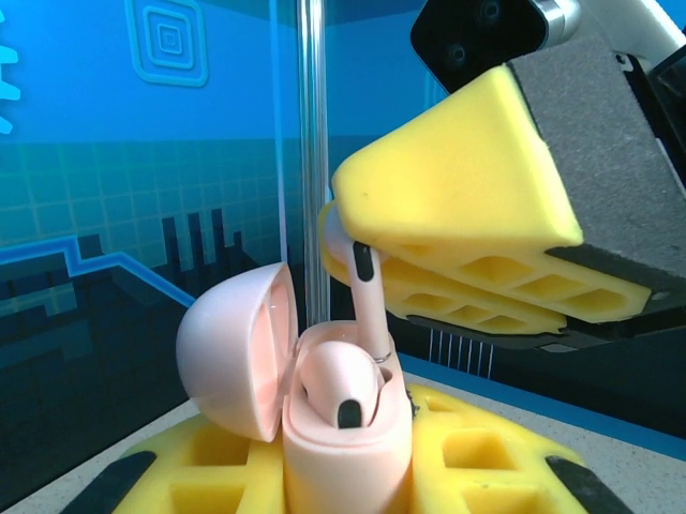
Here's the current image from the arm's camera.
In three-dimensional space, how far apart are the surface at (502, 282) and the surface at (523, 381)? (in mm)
706
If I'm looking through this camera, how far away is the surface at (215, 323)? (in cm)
6.1
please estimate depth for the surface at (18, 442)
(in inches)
18.8
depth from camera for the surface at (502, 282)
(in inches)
3.0
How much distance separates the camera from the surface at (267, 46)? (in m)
0.699
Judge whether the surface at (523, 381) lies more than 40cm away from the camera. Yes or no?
yes
